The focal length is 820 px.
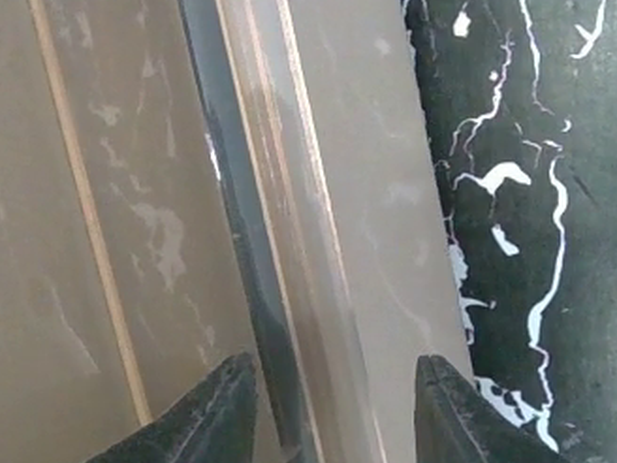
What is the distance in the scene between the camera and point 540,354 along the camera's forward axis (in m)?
0.259

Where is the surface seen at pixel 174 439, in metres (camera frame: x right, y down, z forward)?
(-0.016, 0.026, 0.100)

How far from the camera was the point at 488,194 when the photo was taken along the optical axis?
0.258 m

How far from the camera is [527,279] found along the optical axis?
25.6 centimetres

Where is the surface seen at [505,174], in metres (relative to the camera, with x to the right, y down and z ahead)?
(0.061, -0.018, 0.253)

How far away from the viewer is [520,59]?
244 millimetres

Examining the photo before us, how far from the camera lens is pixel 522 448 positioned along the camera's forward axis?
96 mm

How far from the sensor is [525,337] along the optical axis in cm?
26.1

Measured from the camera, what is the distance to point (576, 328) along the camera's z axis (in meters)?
0.251

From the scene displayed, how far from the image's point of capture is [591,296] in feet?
0.808

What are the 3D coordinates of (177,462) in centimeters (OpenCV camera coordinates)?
(-1.5, 2.6, 9.3)

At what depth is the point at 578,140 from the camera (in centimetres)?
23.9
